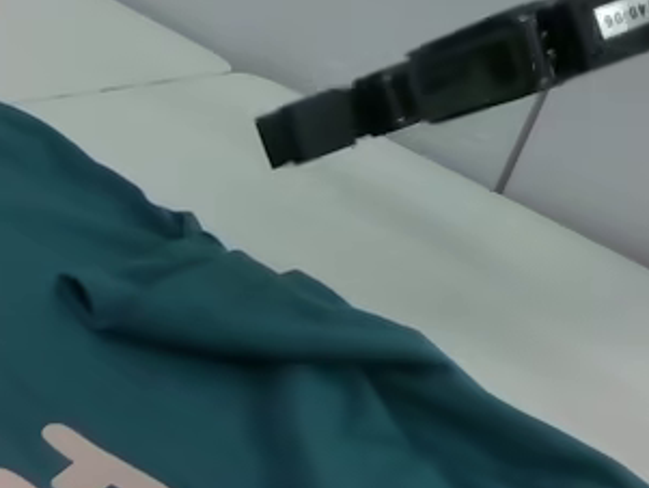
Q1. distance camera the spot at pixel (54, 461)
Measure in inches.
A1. 14.8 in

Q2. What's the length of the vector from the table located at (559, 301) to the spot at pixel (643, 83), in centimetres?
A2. 18.3 cm

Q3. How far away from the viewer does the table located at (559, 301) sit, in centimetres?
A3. 69.4 cm

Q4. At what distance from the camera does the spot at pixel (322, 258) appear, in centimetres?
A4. 61.6 cm

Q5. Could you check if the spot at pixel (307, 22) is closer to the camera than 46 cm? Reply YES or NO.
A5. NO

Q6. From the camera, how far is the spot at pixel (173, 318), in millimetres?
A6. 459 mm

